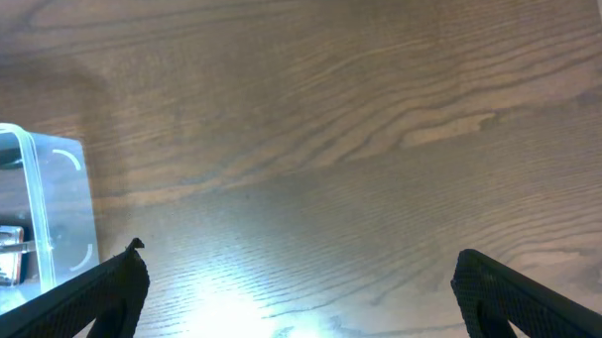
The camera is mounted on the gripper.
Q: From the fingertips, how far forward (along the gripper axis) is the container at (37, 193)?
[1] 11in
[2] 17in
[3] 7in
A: [3] 7in
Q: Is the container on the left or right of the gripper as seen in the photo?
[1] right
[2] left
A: [2] left
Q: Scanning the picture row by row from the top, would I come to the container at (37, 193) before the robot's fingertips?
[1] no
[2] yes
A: [2] yes
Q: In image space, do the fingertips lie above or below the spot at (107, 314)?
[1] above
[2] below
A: [1] above
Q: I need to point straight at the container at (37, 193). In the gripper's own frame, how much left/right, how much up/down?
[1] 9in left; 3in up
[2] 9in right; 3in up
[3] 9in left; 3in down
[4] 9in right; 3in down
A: [3] 9in left; 3in down
